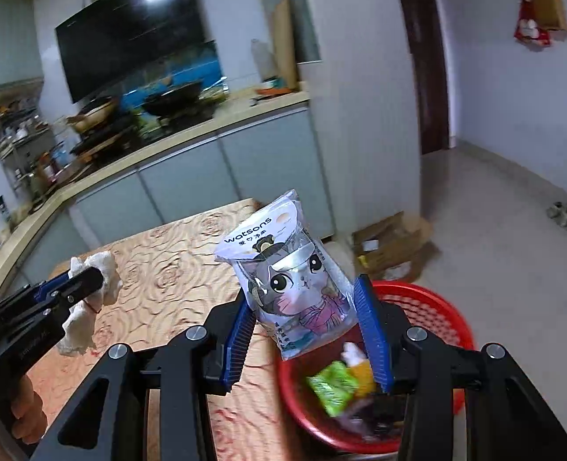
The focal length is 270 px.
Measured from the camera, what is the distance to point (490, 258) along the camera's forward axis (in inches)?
39.77

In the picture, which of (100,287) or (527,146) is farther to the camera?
(527,146)

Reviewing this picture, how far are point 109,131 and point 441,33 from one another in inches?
89.76

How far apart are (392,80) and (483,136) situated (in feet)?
4.79

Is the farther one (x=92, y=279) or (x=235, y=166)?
(x=235, y=166)

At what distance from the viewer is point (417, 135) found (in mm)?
885

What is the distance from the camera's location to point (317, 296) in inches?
4.31

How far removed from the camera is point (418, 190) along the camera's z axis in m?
1.03

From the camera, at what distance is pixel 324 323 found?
11.0 centimetres

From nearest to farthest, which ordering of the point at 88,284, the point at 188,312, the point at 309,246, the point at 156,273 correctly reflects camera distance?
the point at 309,246
the point at 88,284
the point at 188,312
the point at 156,273

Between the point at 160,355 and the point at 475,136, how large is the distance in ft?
7.73

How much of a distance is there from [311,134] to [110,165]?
862mm

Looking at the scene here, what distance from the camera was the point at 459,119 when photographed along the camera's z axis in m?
1.77

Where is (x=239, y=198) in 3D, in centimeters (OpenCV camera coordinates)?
(-19.0, -13.7, 116.0)

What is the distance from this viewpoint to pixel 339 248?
1.37m

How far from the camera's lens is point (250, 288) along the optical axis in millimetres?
109

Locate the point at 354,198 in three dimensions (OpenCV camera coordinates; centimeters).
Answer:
(26.3, -11.6, 97.9)

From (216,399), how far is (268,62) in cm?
147.9

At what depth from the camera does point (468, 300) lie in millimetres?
902

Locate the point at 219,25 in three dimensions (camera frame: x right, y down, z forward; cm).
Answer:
(-38.4, -111.8, 115.8)

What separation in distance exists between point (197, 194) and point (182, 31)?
888mm

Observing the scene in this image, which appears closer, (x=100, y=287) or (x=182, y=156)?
(x=100, y=287)

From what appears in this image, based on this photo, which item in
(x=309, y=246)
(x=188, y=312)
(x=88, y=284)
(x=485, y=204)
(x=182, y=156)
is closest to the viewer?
(x=309, y=246)
